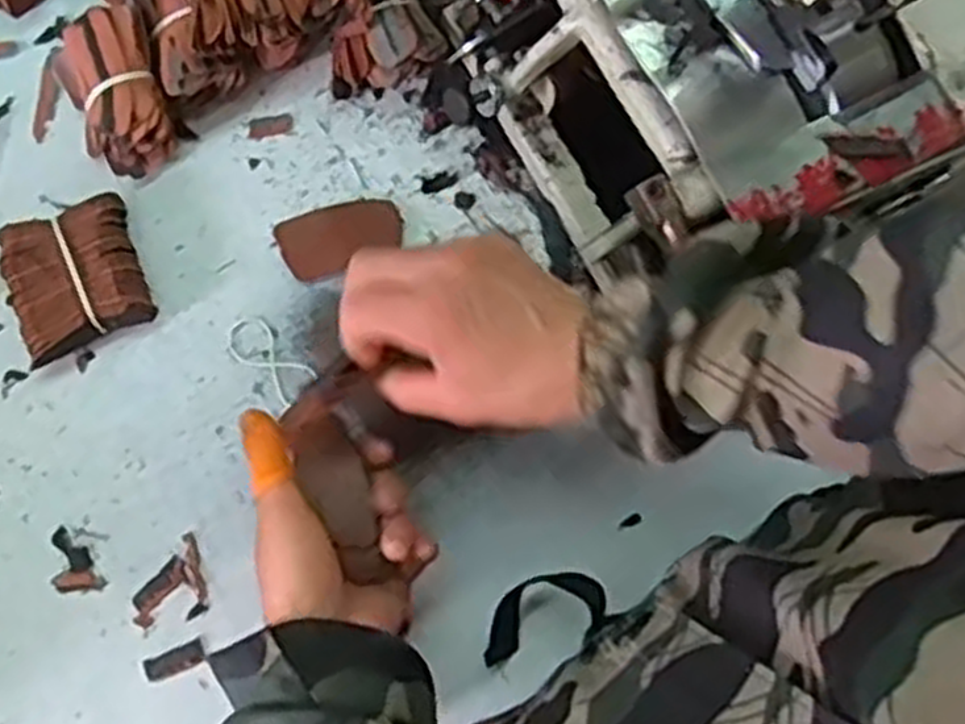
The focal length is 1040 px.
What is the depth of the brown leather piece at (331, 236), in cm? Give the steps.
Endpoints: (282, 260), (401, 215)
Actual size ≈ 7.3 cm
Size in the image = √((401 − 282)² + (260 − 215)²) = 127 px
Distance from the camera = focal length × actual size / size in the image = 1040 × 7.3 / 127 = 59.8 cm
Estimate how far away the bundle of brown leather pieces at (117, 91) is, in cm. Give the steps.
Endpoints: (87, 8), (149, 175)
Actual size ≈ 10.1 cm
Size in the image = √((149 − 87)² + (175 − 8)²) = 178 px
Distance from the camera = focal length × actual size / size in the image = 1040 × 10.1 / 178 = 59.0 cm
